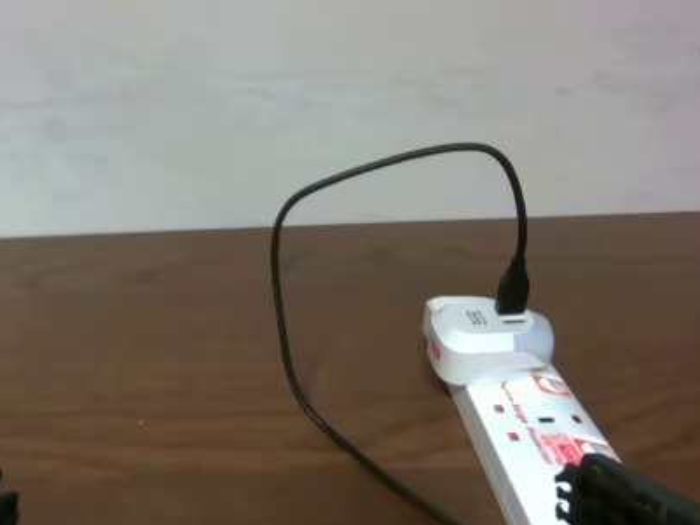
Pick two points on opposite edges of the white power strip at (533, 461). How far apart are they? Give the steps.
Real span ≈ 6.1 cm
Endpoints: (490, 480), (599, 433)
Span in the image = √((599 - 490)² + (480 - 433)²) = 119 px
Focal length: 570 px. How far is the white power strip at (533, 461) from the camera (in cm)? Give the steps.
Distance from the camera = focal length · real span / span in the image = 570 · 6.1 / 119 = 29.2 cm
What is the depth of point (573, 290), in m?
0.469
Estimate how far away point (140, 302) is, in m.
0.489
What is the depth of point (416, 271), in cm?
50.7
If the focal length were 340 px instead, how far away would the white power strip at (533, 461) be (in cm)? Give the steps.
Distance from the camera = focal length · real span / span in the image = 340 · 6.1 / 119 = 17.4 cm
